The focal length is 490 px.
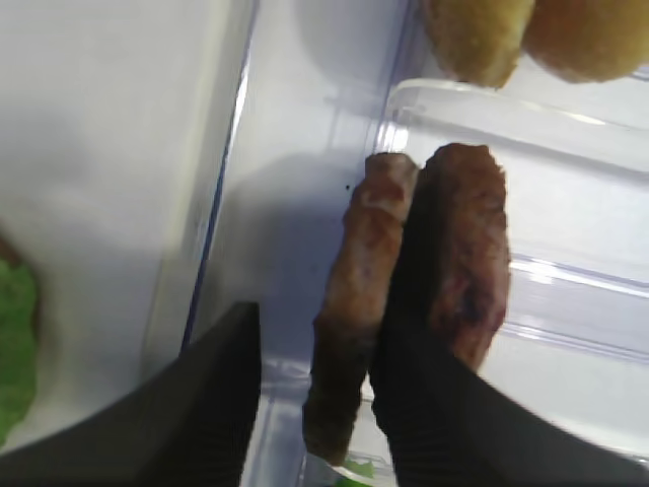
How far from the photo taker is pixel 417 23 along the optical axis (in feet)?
0.639

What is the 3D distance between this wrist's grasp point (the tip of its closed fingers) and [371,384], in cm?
2.0

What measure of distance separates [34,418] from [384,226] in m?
0.176

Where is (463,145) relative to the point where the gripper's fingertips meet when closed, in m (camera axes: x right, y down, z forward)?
(0.038, -0.048, 0.016)

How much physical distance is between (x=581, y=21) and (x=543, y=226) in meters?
0.094

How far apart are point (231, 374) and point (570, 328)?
17.1 cm

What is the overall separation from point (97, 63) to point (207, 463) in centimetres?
16.8

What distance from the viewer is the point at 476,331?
111 millimetres

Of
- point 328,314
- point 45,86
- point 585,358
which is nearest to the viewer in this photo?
point 328,314

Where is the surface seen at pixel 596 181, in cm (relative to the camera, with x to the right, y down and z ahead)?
(11.0, -1.9, 20.4)

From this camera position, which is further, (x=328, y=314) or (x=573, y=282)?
(x=573, y=282)

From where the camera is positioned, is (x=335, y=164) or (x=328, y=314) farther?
(x=335, y=164)

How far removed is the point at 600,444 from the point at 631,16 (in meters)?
0.179

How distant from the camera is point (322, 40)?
194 millimetres

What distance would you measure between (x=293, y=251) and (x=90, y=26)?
0.377 feet

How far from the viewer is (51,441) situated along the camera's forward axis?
0.061 meters

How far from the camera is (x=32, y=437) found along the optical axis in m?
0.204

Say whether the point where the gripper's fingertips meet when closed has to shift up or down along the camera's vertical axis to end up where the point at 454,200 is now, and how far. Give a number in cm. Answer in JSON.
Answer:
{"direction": "up", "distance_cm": 3.2}

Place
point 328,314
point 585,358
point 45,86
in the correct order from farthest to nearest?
point 585,358, point 45,86, point 328,314

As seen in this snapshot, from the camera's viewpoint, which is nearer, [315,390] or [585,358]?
[315,390]

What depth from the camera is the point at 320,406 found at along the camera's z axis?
0.121 metres

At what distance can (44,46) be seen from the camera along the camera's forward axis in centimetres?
18.9

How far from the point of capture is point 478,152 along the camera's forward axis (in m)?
0.134

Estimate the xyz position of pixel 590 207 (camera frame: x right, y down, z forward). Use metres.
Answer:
(0.108, -0.009, 0.205)

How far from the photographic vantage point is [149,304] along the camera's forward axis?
20.0cm

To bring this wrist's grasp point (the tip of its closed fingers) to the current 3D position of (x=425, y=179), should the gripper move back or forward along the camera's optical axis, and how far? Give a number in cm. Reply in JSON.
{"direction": "forward", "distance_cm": 2.2}

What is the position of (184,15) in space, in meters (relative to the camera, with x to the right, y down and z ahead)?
(-0.054, -0.081, 0.190)
